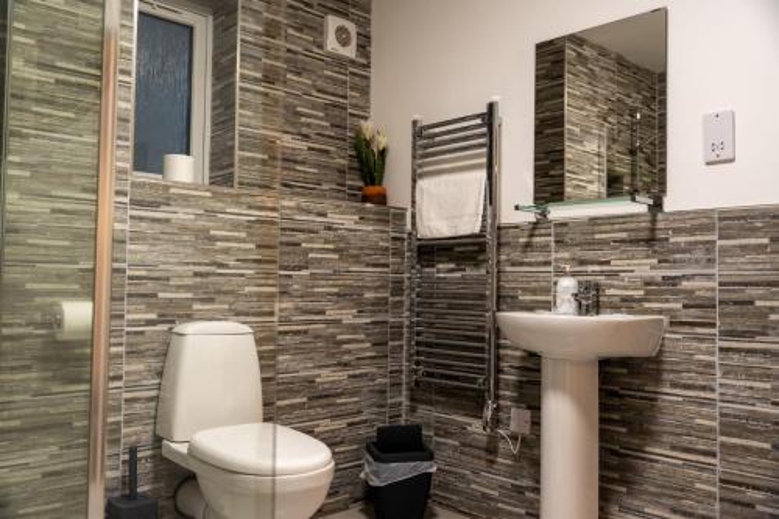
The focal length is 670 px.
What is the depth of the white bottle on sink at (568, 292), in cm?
225.0
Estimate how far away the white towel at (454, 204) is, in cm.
272.1
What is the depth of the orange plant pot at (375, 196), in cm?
292.6
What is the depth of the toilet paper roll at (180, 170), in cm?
236.5
